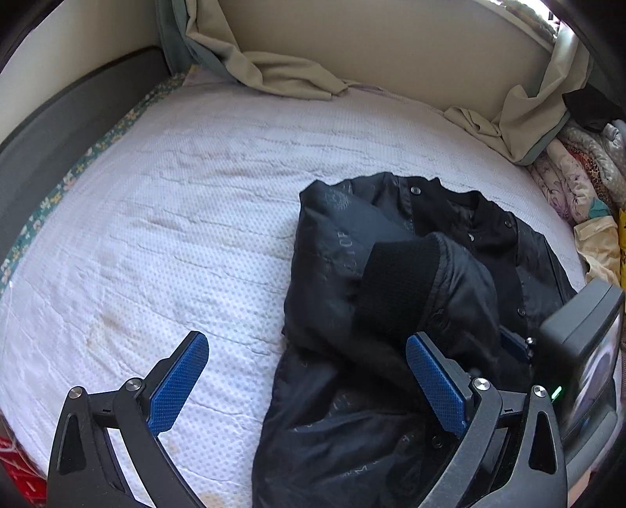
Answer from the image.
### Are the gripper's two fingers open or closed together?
Open, spread apart

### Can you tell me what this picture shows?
A gripper with blue-padded fingers is positioned over a dark jacket lying on a white quilted bed cover, with curtains behind and a pile of fabrics at the right.

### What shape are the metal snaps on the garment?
Small and round

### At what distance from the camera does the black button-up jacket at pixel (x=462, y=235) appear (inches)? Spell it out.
Twelve inches.

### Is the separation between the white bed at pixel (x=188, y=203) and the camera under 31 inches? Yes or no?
Yes.

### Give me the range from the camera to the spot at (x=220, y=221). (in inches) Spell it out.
Twelve inches.

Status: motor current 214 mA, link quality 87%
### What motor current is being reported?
The reported motor current is 214 mA.

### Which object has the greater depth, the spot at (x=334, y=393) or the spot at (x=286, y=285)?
The spot at (x=286, y=285).

